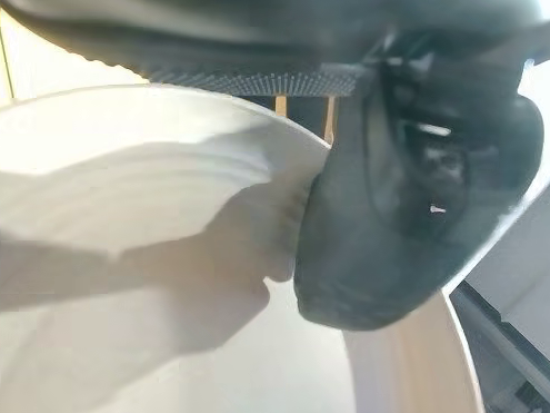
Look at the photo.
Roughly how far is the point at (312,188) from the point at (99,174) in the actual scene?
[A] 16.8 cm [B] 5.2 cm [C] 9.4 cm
[B] 5.2 cm
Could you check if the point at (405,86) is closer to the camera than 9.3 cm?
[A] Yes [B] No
[A] Yes
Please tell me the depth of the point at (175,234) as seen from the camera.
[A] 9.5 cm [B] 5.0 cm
[A] 9.5 cm
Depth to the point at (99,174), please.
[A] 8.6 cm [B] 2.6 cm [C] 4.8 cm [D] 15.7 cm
[A] 8.6 cm
